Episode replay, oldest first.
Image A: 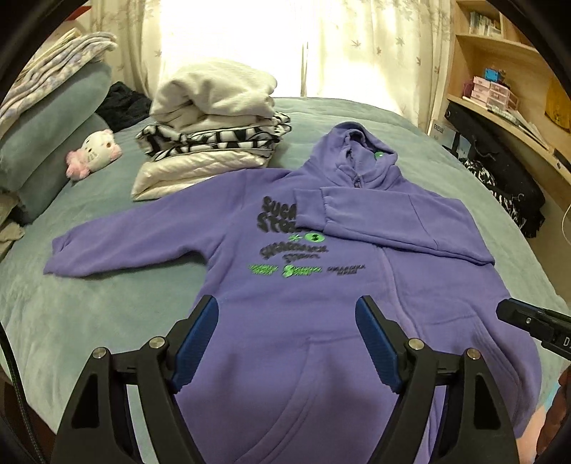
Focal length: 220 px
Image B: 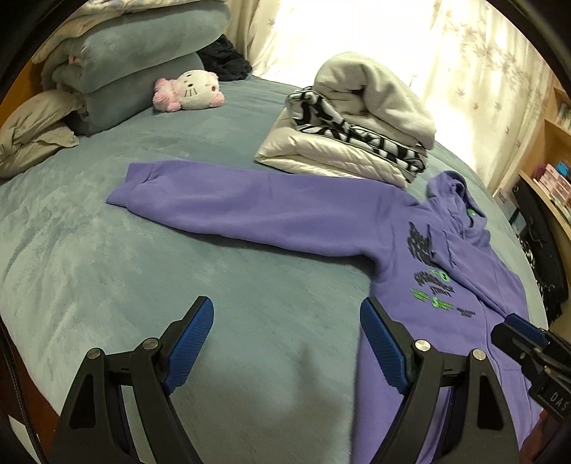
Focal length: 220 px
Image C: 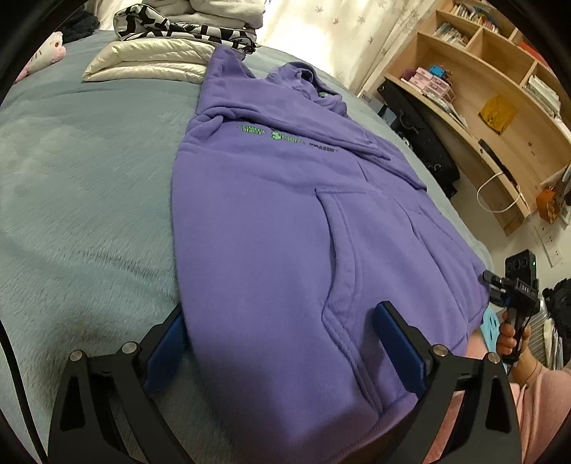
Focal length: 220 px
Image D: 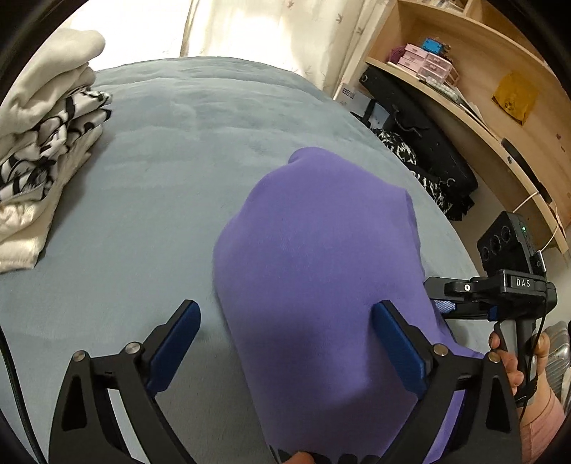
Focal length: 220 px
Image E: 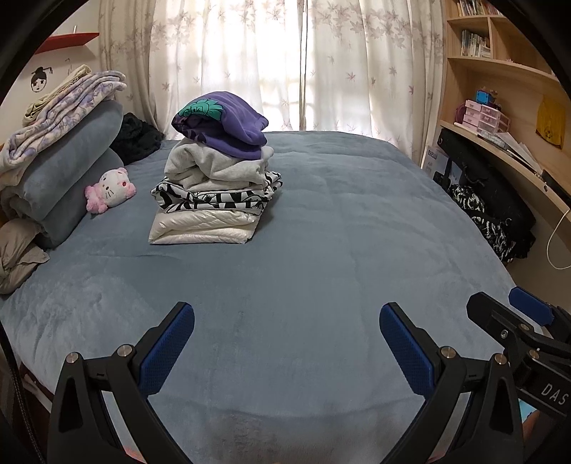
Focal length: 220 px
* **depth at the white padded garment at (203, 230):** 51 centimetres
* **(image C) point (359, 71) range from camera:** 107 centimetres
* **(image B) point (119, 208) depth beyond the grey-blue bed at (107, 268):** 6 centimetres
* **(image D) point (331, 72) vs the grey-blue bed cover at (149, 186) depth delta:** 65 centimetres
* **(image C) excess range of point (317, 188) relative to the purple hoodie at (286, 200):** 3 centimetres
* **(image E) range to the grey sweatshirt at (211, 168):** 47 centimetres
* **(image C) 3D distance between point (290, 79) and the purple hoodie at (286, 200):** 49 centimetres
